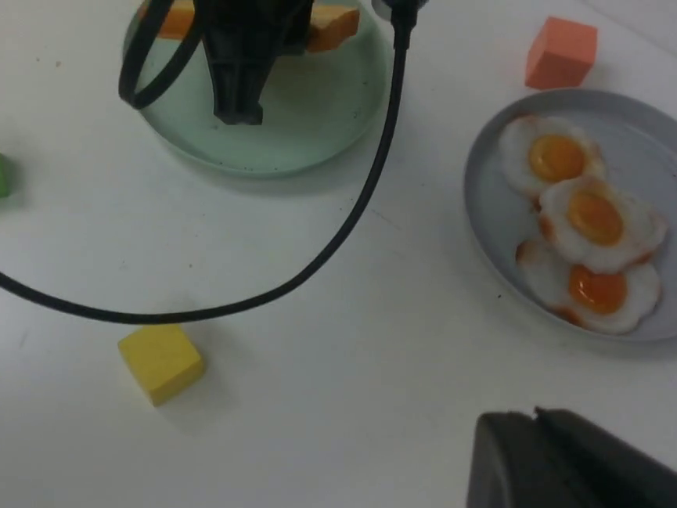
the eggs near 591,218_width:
8.0 centimetres
